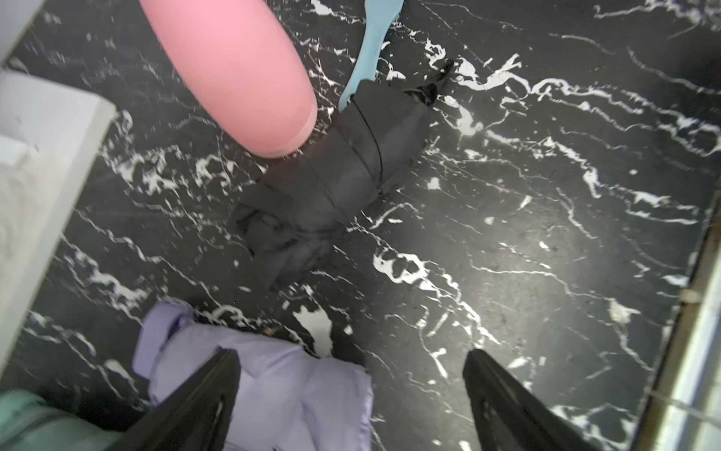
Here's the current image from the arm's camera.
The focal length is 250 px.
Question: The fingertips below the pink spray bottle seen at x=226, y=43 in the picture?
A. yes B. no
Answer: A.

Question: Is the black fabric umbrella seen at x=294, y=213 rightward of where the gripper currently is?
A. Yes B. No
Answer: B.

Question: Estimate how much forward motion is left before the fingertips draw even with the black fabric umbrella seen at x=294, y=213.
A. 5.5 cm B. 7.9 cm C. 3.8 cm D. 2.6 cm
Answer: B.

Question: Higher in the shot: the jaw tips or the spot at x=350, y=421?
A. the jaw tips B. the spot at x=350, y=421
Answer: A.

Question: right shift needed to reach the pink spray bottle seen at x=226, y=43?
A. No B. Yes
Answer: A.

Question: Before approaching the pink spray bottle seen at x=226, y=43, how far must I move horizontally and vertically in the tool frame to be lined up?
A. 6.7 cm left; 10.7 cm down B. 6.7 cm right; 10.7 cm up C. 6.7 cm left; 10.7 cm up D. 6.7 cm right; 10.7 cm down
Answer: C.

